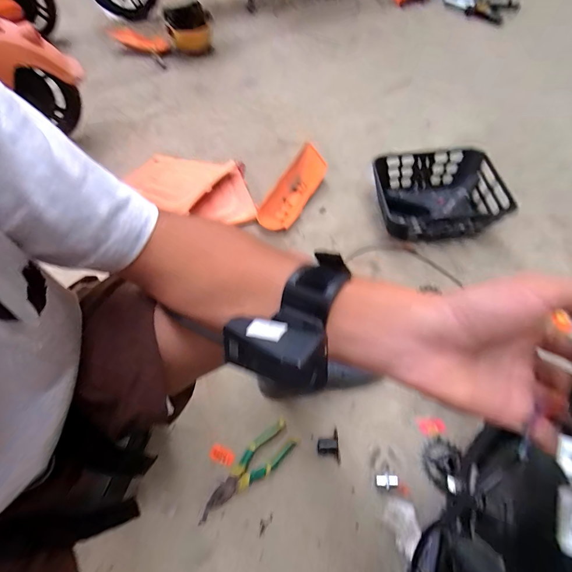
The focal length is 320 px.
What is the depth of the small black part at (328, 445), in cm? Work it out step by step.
Edge pixels: (335, 428), (338, 464)
Actual size across the view: about 6.9 cm
Size in pixels = sqrt((338 - 335)^2 + (464 - 428)^2) = 36 px
Distance from the camera = focal length * actual size / size in pixels = 320 * 6.9 / 36 = 61.3 cm
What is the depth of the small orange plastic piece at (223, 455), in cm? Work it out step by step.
Edge pixels: (210, 450), (234, 460)
Actual size across the view: about 5.2 cm
Size in pixels = sqrt((234 - 210)^2 + (460 - 450)^2) = 26 px
Distance from the camera = focal length * actual size / size in pixels = 320 * 5.2 / 26 = 64.0 cm
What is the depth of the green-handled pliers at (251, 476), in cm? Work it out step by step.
Edge pixels: (204, 522), (288, 438)
Actual size across the view: about 22.5 cm
Size in pixels = sqrt((288 - 204)^2 + (522 - 438)^2) = 119 px
Distance from the camera = focal length * actual size / size in pixels = 320 * 22.5 / 119 = 60.5 cm
